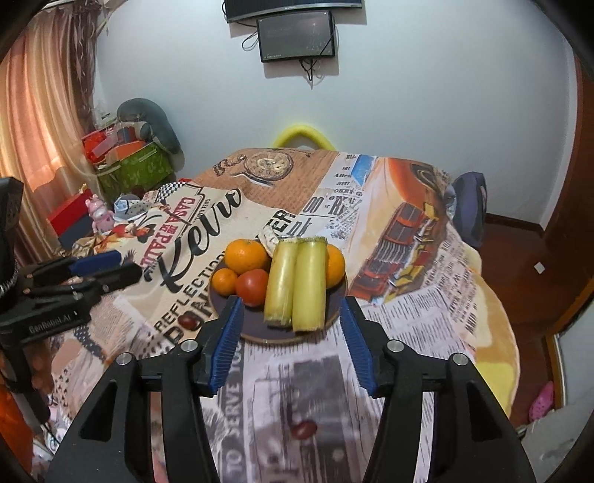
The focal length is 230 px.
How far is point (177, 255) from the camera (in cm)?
37.8
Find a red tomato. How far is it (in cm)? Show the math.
Position in the image: (250, 285)
Edge pixels: (248, 306), (253, 269)
Apparent span = √((253 − 248)² + (306 − 269)²) = 37 px
Real span ≈ 4.8 cm
Depth = focal length × real span / apparent span = 230 × 4.8 / 37 = 29.8 cm
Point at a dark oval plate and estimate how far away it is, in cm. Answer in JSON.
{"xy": [254, 331], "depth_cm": 26.1}
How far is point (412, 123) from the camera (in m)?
1.026
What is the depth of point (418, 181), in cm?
47.3
